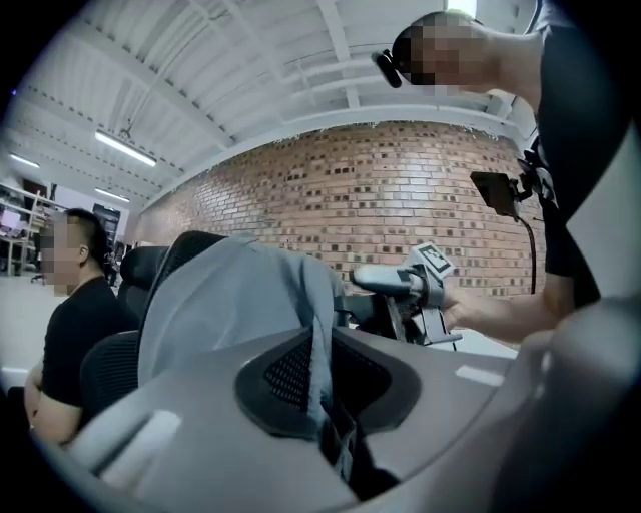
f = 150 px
Question: How much distance separates the camera from the surface at (378, 128)?
Answer: approximately 109.0 cm

Question: How far away does the surface at (271, 114) sit from the point where this was shot?
Answer: approximately 150.1 cm

Question: Need depth of the surface at (305, 177) from the camera.
Answer: approximately 121.8 cm

